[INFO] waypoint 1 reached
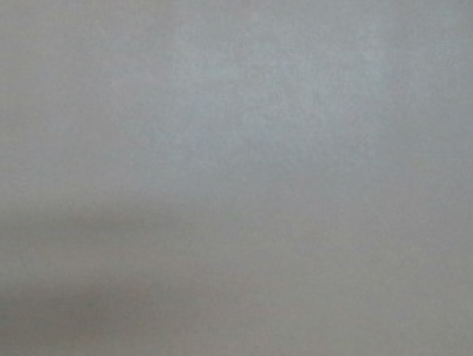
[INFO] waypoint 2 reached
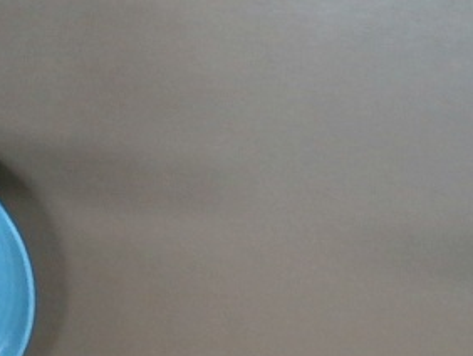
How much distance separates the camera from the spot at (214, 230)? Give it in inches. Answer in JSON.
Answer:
{"value_in": 15.9}
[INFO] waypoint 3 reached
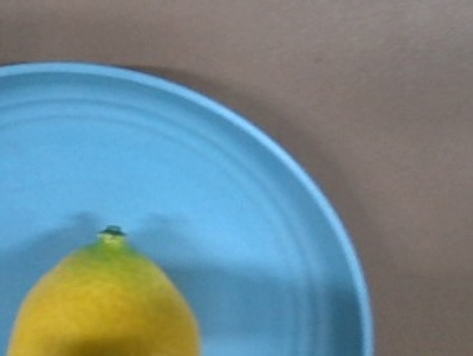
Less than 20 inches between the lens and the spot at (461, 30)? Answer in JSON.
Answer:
{"value": true}
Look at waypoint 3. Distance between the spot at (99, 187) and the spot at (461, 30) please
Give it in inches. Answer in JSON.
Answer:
{"value_in": 5.1}
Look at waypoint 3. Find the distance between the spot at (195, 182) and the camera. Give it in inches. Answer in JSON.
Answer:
{"value_in": 8.4}
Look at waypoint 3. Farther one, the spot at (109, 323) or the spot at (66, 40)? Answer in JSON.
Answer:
{"value": "spot at (66, 40)"}
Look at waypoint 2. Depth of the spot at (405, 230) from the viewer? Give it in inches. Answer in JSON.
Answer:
{"value_in": 16.2}
